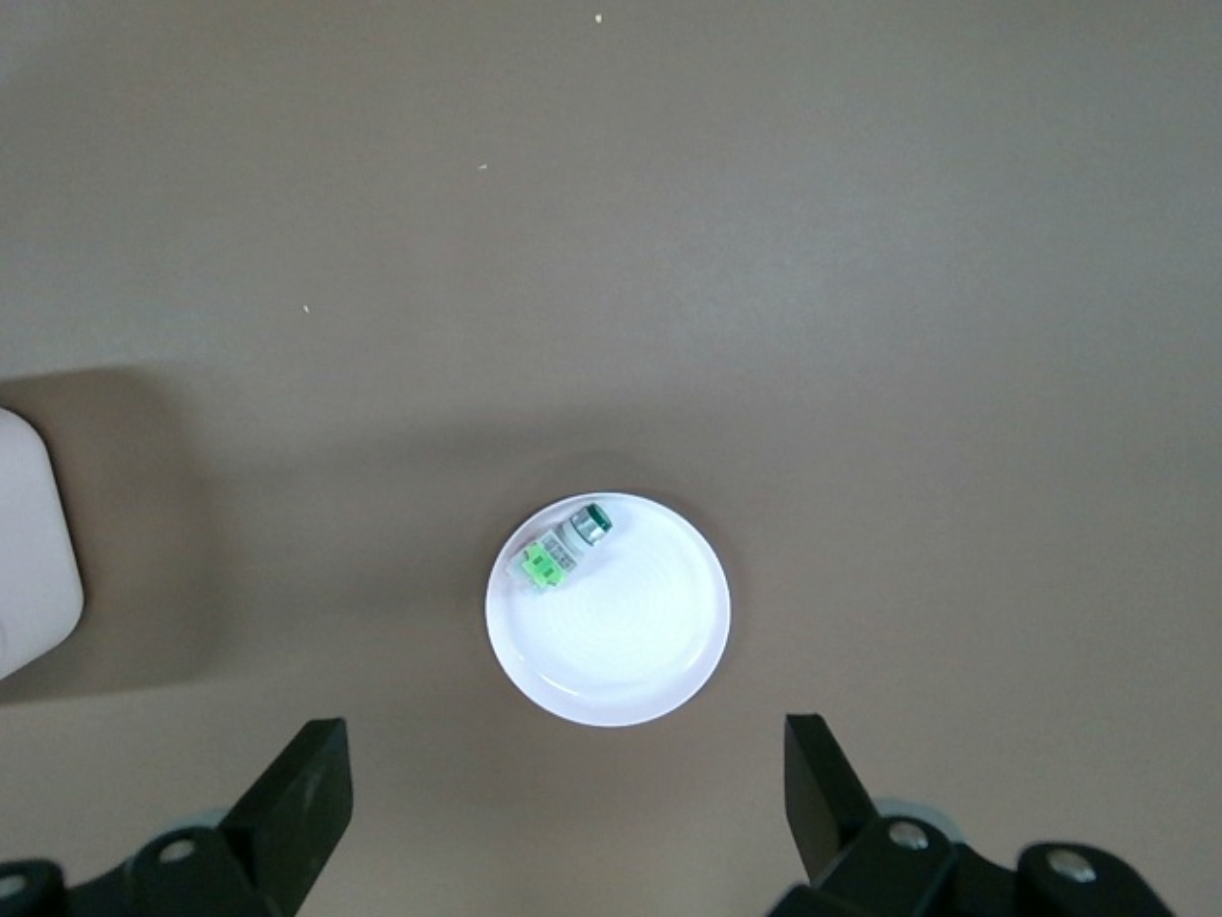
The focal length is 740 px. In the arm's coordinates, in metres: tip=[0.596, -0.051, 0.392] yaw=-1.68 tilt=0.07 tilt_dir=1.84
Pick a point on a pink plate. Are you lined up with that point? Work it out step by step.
Pink plate: at (631, 669)
Spot straight below the gripper: (628, 467)
Gap right in the picture ≈ 0.001 m
Gap up in the picture ≈ -0.159 m
Picture right, in the arm's axes = (cos(yaw), sin(yaw)) = (cos(-1.68), sin(-1.68)) = (-0.109, -0.994)
Picture up, in the arm's axes = (-sin(yaw), cos(yaw)) = (0.994, -0.109)
Move = gap right × picture right + gap up × picture up = 0.001 × (-0.109, -0.994) + (-0.159) × (0.994, -0.109) = (-0.158, 0.016) m
Target = tip + move = (0.596, -0.051) + (-0.158, 0.016) = (0.438, -0.035) m
Length of the move = √((-0.158)² + 0.016²) = 0.159 m
Lined up (within 0.02 m)? 0.159 ≥ 0.02, so no
